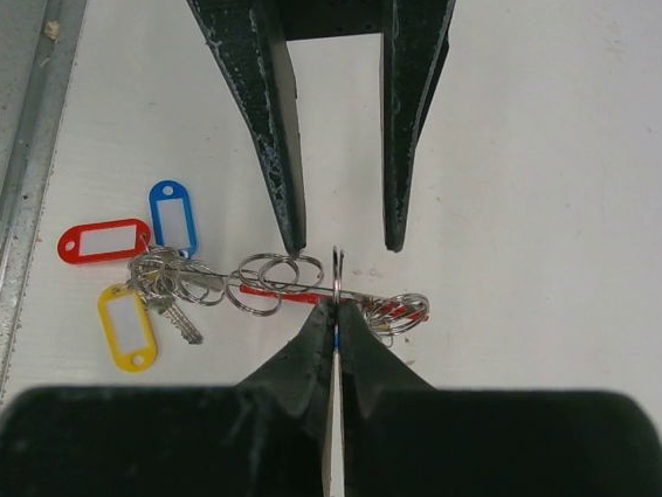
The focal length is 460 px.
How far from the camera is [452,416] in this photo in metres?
0.033

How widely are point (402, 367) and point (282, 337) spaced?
20.3 cm

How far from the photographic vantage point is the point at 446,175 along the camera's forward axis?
1.170 feet

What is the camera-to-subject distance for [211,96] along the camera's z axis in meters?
0.289

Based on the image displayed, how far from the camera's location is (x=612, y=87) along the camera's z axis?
464mm

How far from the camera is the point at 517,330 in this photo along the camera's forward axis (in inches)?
14.29

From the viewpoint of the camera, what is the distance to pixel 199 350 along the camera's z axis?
26.4 cm

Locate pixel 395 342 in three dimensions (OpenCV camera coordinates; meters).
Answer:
(0.045, 0.065, 0.317)

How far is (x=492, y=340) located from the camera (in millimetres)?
352

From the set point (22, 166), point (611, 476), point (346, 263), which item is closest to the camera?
point (611, 476)

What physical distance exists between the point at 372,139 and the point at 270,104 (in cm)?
22.6

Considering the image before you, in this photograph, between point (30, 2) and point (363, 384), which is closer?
point (363, 384)

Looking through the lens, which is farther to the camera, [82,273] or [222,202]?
[222,202]

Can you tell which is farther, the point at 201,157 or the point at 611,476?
the point at 201,157

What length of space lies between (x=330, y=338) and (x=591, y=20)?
518mm

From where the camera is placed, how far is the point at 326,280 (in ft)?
0.992

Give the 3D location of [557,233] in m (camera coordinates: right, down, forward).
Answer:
(0.201, -0.014, 0.398)

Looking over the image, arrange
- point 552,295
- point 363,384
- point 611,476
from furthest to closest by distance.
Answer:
point 552,295, point 363,384, point 611,476

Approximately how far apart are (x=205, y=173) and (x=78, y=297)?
0.099m

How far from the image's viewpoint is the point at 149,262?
0.848 ft

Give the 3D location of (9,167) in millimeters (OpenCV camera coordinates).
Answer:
(-169, -42, 241)

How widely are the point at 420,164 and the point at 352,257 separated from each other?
0.096 m

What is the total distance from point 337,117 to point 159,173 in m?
0.128
